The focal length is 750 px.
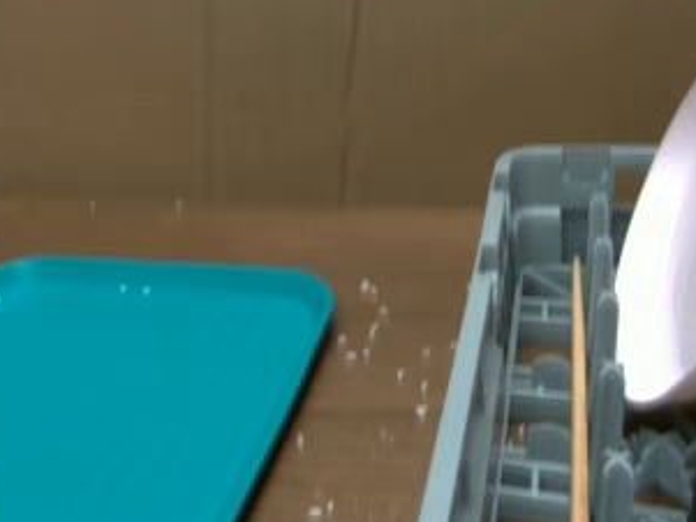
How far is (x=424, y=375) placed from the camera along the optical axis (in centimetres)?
45.4

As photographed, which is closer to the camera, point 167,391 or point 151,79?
point 167,391

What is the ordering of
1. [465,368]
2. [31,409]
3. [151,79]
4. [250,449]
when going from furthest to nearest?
[151,79], [31,409], [250,449], [465,368]

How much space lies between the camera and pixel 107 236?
26.57 inches

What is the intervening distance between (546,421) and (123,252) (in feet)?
1.293

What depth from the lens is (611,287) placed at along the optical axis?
38.0cm

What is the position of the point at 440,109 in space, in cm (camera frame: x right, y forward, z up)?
(8.4, 67.5, 13.8)

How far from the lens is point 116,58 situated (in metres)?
0.710

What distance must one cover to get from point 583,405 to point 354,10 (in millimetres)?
411

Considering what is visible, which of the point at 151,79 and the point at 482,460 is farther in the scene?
the point at 151,79

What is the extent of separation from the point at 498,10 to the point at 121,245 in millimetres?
385

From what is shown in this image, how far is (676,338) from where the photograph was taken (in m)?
0.367

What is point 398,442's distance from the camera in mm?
407

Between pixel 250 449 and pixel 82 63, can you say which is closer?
pixel 250 449

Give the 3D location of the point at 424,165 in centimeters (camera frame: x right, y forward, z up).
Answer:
(7.1, 70.2, 9.1)

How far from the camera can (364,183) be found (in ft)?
2.374

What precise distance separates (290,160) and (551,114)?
9.75 inches

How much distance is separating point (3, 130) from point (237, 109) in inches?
10.43

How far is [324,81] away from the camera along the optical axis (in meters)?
0.682

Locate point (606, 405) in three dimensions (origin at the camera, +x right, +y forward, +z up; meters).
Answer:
(0.102, 0.302, -0.057)

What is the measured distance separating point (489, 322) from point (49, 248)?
18.20 inches

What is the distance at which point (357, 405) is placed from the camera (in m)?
0.437

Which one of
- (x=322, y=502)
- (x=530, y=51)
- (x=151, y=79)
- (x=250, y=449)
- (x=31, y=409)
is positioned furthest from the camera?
(x=151, y=79)
